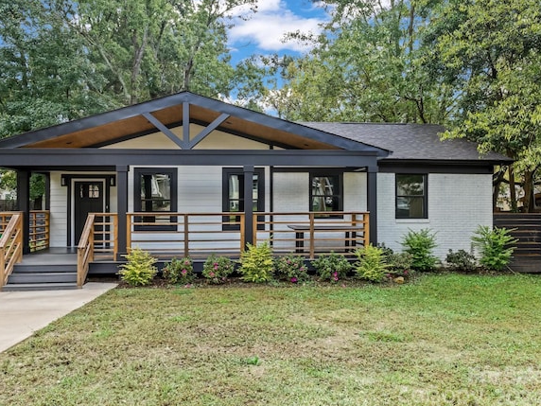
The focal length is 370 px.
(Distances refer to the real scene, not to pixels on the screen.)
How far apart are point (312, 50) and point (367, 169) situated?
1488 centimetres

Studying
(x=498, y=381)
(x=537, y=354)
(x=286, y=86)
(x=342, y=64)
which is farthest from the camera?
(x=286, y=86)

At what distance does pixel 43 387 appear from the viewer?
324 centimetres

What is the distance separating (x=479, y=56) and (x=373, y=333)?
31.3 ft

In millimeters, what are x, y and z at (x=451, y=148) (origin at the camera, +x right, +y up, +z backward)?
(4925, 1499, -10245)

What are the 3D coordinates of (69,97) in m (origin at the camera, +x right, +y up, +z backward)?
(-8.88, 4.64, -16.22)

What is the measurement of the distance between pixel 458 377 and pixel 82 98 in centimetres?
1678

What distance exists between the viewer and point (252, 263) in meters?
7.58

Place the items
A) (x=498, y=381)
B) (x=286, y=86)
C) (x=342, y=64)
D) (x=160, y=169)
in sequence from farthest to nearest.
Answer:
(x=286, y=86) > (x=342, y=64) > (x=160, y=169) > (x=498, y=381)

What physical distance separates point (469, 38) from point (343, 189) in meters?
5.20

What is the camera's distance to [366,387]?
130 inches

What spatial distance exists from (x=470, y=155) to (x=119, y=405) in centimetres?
970

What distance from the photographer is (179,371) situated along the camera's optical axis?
3585 mm

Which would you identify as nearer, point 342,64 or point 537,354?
point 537,354

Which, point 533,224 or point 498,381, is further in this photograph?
point 533,224

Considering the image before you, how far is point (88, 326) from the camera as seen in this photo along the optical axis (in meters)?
4.85

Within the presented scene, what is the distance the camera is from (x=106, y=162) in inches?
297

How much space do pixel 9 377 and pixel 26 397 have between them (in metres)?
0.54

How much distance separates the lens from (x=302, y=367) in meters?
3.70

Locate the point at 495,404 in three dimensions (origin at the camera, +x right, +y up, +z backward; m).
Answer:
(1.80, -1.61, -3.07)

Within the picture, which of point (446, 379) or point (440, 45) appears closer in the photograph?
point (446, 379)

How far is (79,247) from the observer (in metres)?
7.26

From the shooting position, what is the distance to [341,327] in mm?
4948
